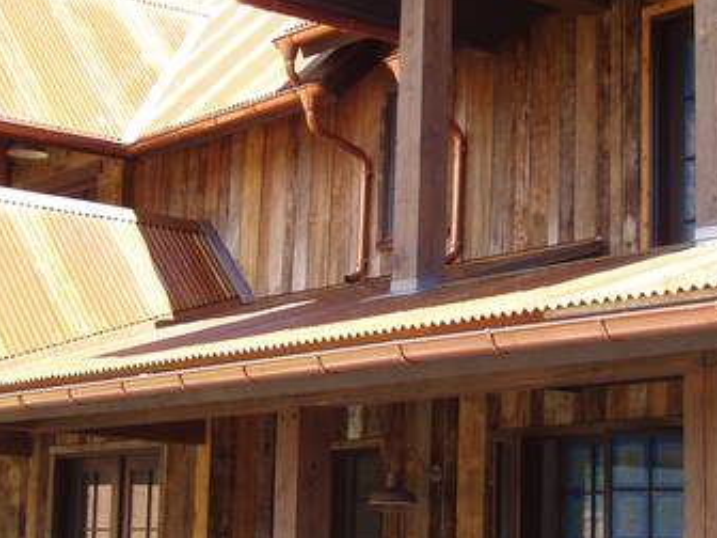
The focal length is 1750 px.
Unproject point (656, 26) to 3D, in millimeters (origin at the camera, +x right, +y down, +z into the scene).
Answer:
(1850, -1505, 10815)

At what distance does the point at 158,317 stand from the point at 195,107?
2329 millimetres

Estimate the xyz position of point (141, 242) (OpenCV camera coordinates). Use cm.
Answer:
(-179, -22, 1456)

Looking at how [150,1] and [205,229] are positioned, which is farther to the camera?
[150,1]

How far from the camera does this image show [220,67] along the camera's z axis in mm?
16124

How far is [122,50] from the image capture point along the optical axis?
17382 mm

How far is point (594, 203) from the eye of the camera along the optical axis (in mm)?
10984

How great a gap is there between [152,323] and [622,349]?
23.0 feet

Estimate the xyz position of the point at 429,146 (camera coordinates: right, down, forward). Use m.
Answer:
(0.44, -0.75, 10.73)

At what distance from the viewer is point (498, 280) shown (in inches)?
399

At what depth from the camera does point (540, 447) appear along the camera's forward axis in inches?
441

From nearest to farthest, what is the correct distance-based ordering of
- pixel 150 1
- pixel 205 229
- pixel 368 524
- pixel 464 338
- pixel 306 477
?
pixel 464 338
pixel 306 477
pixel 368 524
pixel 205 229
pixel 150 1

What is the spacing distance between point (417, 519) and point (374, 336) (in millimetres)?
3983

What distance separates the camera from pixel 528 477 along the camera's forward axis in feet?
36.6

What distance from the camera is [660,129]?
1072 cm

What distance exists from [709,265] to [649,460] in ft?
10.1

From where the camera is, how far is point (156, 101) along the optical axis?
1651 centimetres

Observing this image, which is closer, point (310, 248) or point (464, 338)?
point (464, 338)

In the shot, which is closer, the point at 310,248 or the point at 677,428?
the point at 677,428

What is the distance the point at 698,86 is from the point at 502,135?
303 cm

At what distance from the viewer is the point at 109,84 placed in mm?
16625

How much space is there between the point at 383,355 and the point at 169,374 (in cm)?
191

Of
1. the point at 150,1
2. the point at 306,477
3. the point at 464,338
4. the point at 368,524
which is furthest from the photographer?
the point at 150,1
